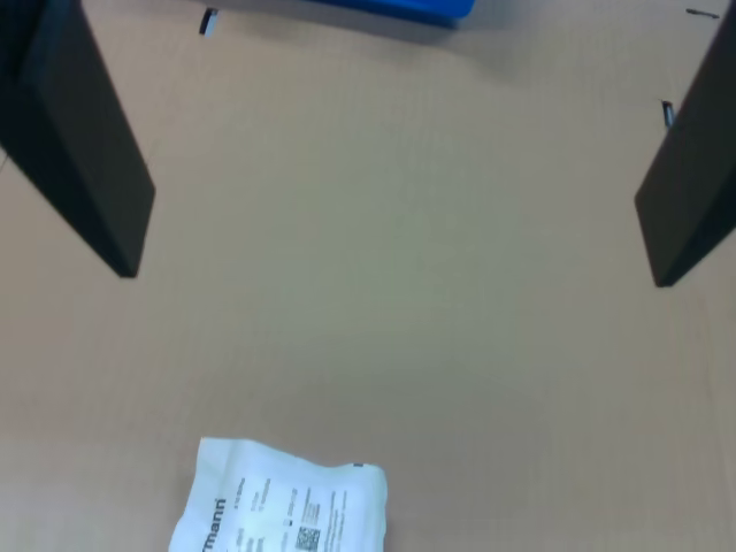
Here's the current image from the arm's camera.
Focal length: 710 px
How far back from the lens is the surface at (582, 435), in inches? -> 14.1 in.
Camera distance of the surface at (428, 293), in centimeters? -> 38.5 cm.
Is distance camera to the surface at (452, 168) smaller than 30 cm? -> No.
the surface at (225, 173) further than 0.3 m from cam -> Yes.
